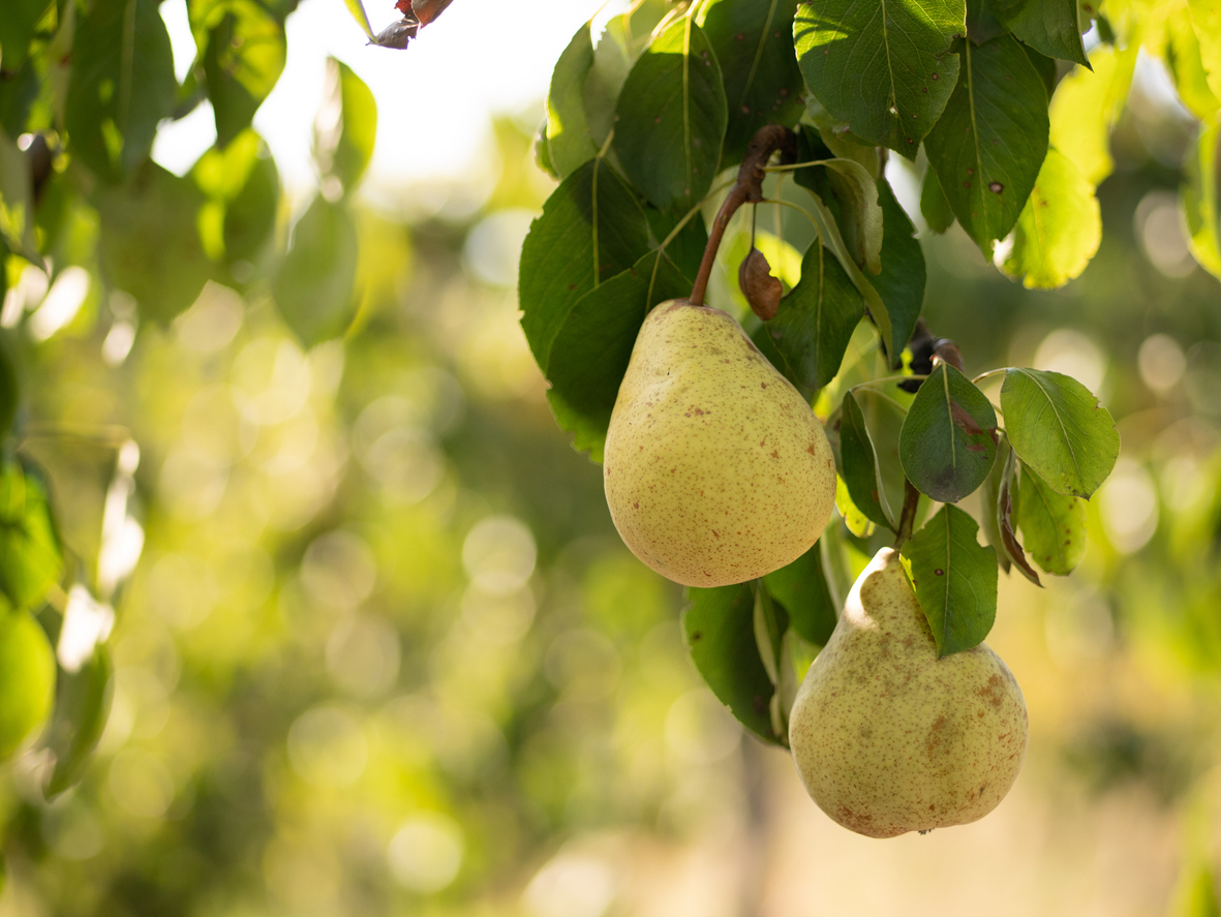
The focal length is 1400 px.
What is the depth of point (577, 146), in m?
0.476
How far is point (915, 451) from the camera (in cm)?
40.3
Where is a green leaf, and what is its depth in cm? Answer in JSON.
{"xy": [990, 139], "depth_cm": 44.3}
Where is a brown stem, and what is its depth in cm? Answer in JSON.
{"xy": [743, 193], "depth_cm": 42.7}
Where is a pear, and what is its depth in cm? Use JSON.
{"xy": [904, 716], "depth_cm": 41.3}
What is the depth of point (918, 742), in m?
0.411
